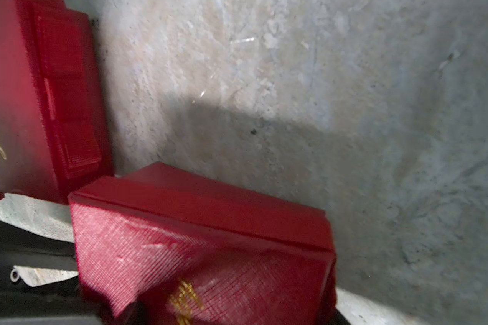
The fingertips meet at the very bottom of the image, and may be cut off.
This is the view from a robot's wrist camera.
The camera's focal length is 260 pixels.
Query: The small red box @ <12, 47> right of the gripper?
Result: nope
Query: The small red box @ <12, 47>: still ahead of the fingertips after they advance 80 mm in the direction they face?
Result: nope
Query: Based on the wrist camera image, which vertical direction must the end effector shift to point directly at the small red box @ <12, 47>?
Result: up
